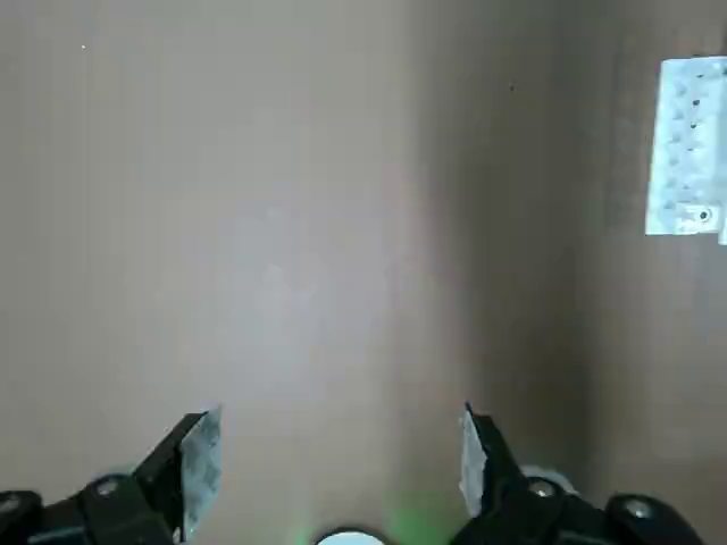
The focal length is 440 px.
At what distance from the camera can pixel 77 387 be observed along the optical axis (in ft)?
2.13

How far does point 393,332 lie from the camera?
0.63 meters

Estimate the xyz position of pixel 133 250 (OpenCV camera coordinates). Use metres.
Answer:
(-0.320, -0.039, 0.604)

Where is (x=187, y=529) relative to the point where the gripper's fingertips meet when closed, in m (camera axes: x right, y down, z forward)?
(-0.063, 0.051, 0.020)

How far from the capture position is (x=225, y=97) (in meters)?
0.56

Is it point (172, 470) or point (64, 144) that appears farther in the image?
point (64, 144)

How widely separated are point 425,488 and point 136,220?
582mm

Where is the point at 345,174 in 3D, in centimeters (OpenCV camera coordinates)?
(-2.6, -13.8, 58.2)

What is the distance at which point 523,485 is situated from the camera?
10.0 cm

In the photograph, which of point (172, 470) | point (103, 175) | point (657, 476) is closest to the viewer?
point (172, 470)

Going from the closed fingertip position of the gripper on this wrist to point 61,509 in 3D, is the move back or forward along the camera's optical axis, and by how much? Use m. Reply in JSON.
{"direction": "back", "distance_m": 0.057}

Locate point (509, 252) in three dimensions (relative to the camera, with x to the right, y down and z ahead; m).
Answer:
(0.198, -0.036, 0.605)

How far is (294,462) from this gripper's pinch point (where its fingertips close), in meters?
0.58

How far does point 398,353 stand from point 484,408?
0.16 m

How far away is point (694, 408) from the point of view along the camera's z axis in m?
0.66

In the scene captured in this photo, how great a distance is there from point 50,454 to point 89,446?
0.06 metres

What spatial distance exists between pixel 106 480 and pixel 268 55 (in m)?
0.56

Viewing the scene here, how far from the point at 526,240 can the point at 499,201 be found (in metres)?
0.07

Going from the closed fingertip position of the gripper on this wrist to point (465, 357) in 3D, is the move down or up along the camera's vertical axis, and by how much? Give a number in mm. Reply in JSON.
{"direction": "down", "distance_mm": 63}

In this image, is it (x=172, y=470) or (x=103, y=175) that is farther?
(x=103, y=175)

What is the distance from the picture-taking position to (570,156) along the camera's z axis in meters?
0.58

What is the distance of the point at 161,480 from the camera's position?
0.11m

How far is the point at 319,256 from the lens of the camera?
60.6 centimetres

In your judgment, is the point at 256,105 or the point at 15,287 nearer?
the point at 256,105

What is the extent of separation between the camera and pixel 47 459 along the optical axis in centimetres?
67.5

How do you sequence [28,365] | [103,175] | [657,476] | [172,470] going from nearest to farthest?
[172,470] → [103,175] → [28,365] → [657,476]
